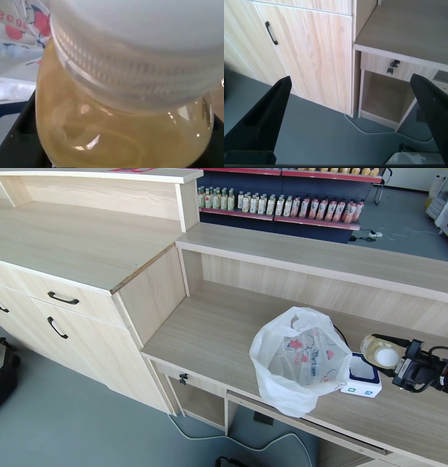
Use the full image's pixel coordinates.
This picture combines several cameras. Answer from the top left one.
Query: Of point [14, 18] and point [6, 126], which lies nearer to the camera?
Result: point [6, 126]
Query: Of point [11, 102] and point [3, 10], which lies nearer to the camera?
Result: point [11, 102]
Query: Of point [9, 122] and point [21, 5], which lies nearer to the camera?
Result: point [9, 122]
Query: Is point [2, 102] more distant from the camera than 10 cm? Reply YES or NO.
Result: YES
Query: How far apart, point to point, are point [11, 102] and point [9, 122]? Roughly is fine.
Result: 2 cm
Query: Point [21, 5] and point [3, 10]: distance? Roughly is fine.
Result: 4 cm
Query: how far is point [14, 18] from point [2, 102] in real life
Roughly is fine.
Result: 15 cm
